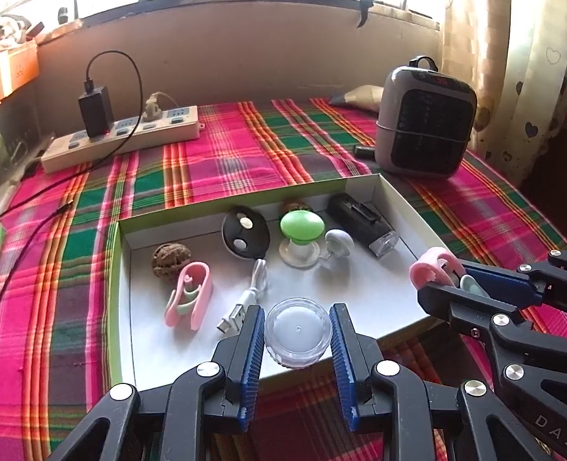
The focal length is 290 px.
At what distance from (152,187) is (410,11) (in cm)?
66.7

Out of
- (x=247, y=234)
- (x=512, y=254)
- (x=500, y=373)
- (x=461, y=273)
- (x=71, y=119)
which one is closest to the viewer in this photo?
(x=500, y=373)

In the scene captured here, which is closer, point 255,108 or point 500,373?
point 500,373

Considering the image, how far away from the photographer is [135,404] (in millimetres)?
61

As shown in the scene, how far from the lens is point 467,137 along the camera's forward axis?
283 mm

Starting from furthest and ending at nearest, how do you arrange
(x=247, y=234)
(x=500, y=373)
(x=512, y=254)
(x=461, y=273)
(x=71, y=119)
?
(x=71, y=119), (x=512, y=254), (x=247, y=234), (x=461, y=273), (x=500, y=373)

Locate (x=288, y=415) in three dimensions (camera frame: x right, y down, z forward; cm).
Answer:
(0.2, 10.8, 14.6)

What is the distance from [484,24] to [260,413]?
0.61 m

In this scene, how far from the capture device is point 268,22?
18.03 inches

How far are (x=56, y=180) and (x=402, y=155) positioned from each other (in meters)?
0.45

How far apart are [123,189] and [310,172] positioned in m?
0.21

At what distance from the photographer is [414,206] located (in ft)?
0.96

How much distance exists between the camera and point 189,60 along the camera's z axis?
0.47 meters

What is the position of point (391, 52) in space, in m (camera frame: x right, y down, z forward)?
(0.241, -0.408, 0.543)

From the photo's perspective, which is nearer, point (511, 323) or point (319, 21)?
point (511, 323)

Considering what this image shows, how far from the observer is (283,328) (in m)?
0.11

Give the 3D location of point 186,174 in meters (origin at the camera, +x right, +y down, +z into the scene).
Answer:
(-0.109, -0.064, 0.312)

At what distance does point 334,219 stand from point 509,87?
762mm

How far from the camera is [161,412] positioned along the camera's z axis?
6.3cm

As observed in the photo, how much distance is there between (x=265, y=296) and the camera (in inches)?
8.04

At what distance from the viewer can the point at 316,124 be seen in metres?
0.44

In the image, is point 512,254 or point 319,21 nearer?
point 512,254

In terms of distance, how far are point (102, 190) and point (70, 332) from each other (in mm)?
183
